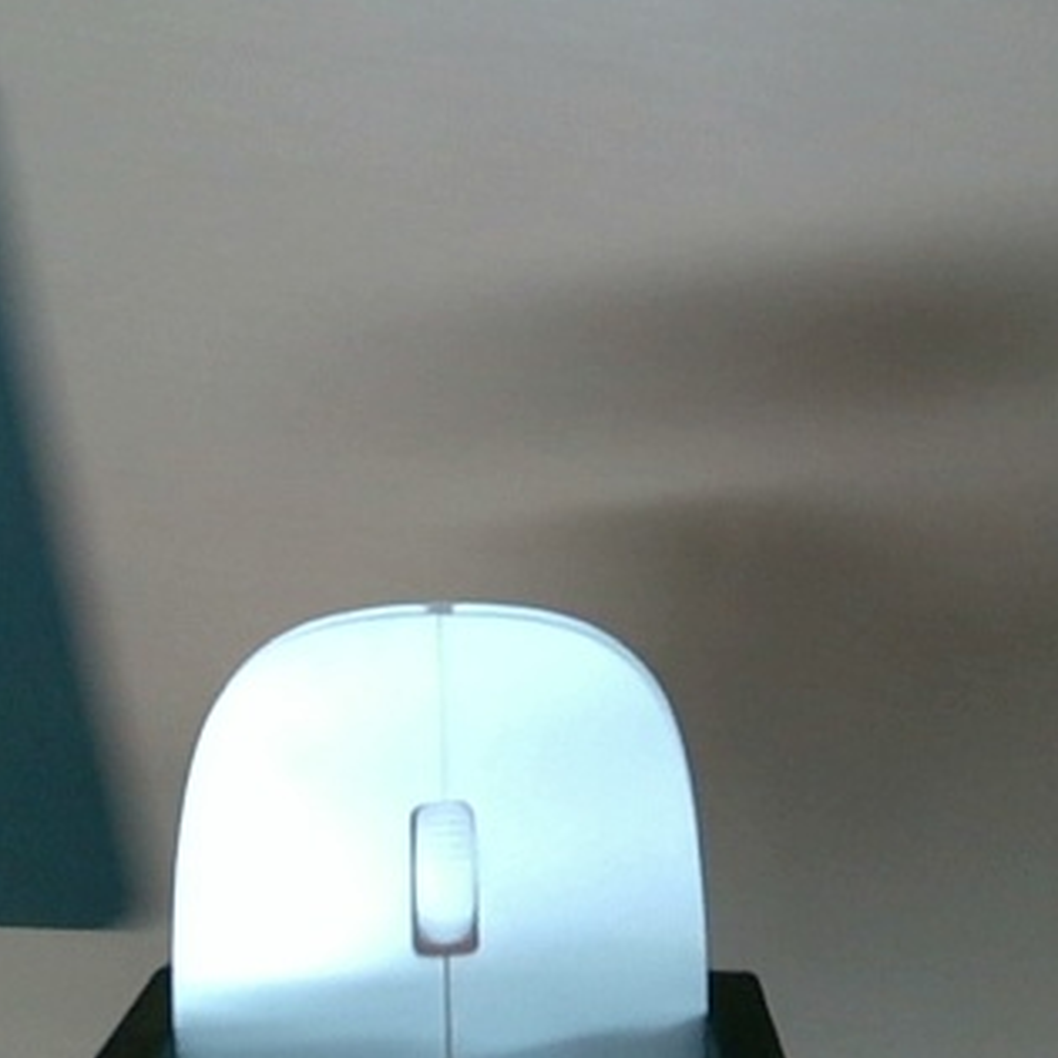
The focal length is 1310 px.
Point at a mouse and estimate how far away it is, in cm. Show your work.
Pixel: (445, 965)
Edges: (172, 967), (707, 967)
Span in the image = 707 - 172 = 535 px
Actual span ≈ 5.8 cm
Depth = focal length · actual span / span in the image = 1310 · 5.8 / 535 = 14.2 cm
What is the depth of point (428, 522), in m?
0.279
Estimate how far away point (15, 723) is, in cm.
31.4
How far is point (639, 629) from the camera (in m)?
0.280
